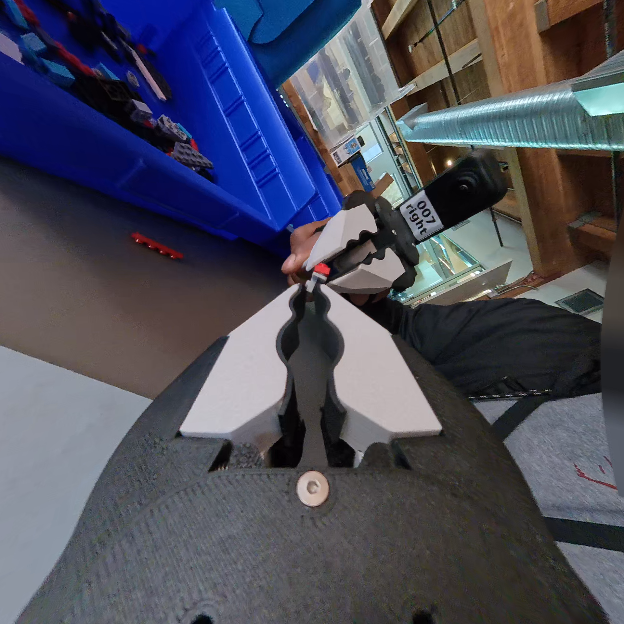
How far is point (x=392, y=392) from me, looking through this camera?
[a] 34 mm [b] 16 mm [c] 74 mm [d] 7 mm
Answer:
c
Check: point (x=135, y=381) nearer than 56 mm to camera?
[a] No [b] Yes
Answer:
a
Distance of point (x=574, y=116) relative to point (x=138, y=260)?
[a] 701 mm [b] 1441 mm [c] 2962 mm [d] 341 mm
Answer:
c
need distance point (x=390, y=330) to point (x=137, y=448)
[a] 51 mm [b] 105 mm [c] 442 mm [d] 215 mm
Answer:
c
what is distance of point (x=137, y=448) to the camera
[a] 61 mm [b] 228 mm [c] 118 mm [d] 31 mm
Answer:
a
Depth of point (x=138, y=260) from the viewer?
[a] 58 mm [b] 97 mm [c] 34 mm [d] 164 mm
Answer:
d
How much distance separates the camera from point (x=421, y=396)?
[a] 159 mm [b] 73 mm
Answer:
b
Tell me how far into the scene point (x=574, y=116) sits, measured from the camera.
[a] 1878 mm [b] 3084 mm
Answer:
a
